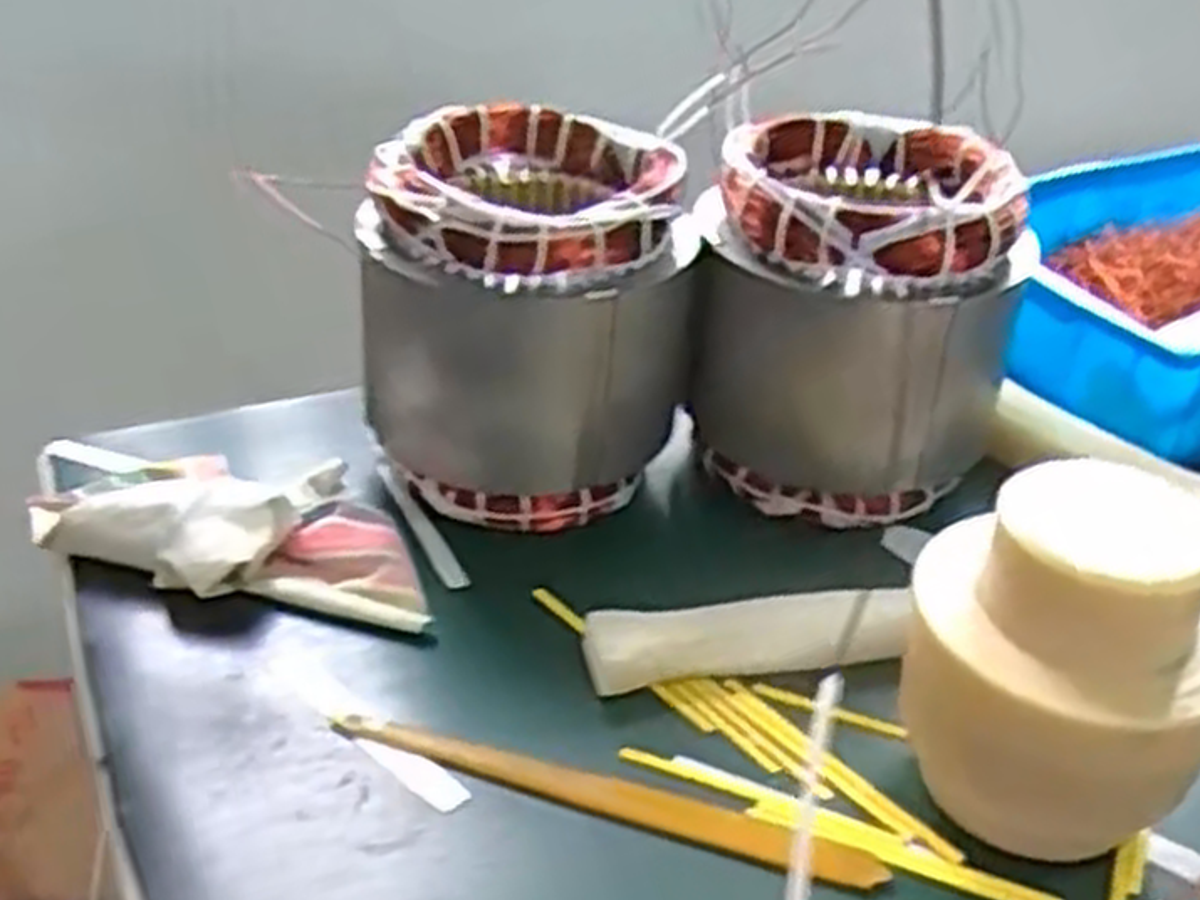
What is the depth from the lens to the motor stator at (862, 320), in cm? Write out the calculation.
Opposite edges: (854, 111), (854, 529)
Actual size across the view ≈ 20.7 cm
Size in the image = 529 - 111 = 418 px
Focal length ≈ 1310 px
Distance = focal length · actual size / size in the image = 1310 · 20.7 / 418 = 64.9 cm
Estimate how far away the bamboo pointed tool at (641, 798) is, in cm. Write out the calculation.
Opposite edges: (343, 718), (891, 881)
Actual size across the view ≈ 21.6 cm
Size in the image = √((891 - 343)² + (881 - 718)²) = 572 px
Distance = focal length · actual size / size in the image = 1310 · 21.6 / 572 = 49.5 cm
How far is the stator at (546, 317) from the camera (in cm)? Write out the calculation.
Opposite edges: (524, 103), (524, 534)
Actual size across the view ≈ 20.8 cm
Size in the image = 534 - 103 = 431 px
Distance = focal length · actual size / size in the image = 1310 · 20.8 / 431 = 63.2 cm
